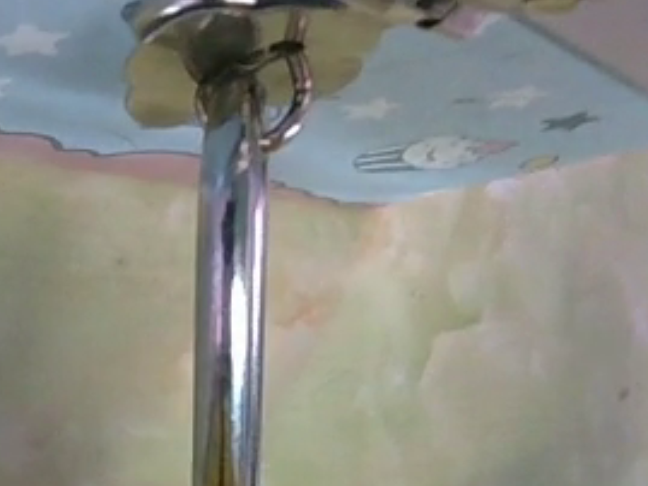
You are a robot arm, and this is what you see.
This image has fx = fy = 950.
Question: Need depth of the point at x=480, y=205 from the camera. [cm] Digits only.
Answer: 19.6

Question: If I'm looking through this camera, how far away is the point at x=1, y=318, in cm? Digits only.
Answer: 10.2

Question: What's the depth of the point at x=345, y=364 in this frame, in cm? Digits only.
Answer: 15.2

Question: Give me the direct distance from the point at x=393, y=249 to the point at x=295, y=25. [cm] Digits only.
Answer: 9.8

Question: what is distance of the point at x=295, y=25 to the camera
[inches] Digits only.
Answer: 2.9

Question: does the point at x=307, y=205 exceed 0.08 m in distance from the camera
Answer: Yes

